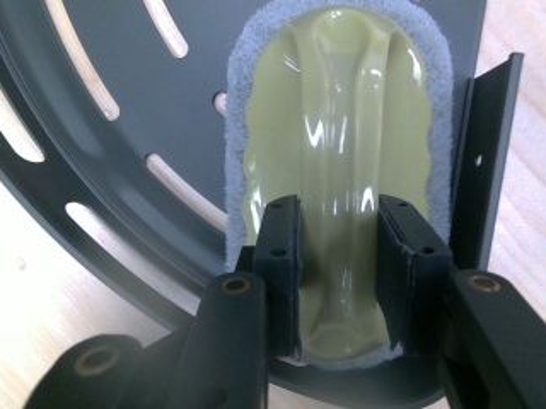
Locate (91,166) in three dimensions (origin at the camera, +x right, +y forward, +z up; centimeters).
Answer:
(-7.9, 16.9, 1.7)

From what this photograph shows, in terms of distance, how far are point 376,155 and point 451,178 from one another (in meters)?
0.064

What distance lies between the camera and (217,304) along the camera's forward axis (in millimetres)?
67

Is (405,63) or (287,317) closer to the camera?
(287,317)

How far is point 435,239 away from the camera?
0.078 m

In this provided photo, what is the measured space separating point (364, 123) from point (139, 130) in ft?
0.359

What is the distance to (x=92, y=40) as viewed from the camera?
0.163m

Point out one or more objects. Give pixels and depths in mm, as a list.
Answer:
- scrubber (343, 111): 93 mm
- slotted tray (115, 111): 166 mm

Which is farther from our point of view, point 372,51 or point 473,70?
point 473,70

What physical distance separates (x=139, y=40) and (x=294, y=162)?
0.095 metres

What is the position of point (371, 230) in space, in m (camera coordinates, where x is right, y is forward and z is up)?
(0.025, 0.093, -0.007)

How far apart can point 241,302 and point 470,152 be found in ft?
0.345

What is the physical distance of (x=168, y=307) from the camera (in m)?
0.137

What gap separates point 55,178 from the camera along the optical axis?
15.7cm

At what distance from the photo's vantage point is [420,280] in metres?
0.074

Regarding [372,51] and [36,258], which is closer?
[372,51]

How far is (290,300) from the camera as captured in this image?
7.8 cm

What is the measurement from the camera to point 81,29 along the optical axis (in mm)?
163
